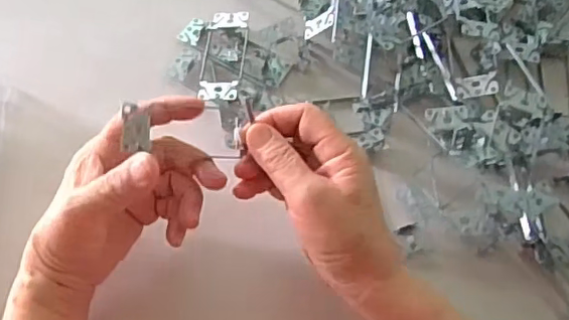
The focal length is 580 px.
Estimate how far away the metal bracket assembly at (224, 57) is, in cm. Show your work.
Endpoints: (229, 12), (216, 106)
Physical size ≈ 8.6 cm
Size in pixels = √((229 − 216)² + (106 − 12)²) = 95 px
Depth = focal length × physical size ÷ size in pixels = 580 × 8.6 ÷ 95 = 52.5 cm
